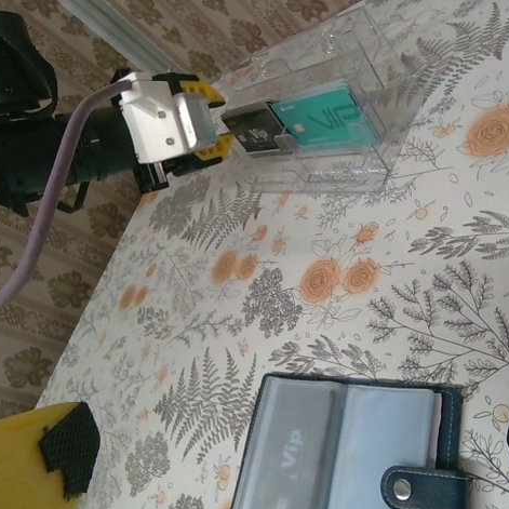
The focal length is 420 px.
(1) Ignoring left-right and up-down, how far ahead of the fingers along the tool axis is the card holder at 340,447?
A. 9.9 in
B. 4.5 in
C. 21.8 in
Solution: B
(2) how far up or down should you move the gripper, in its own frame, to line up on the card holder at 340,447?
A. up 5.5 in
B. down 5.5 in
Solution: B
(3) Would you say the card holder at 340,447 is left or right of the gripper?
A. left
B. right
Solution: B
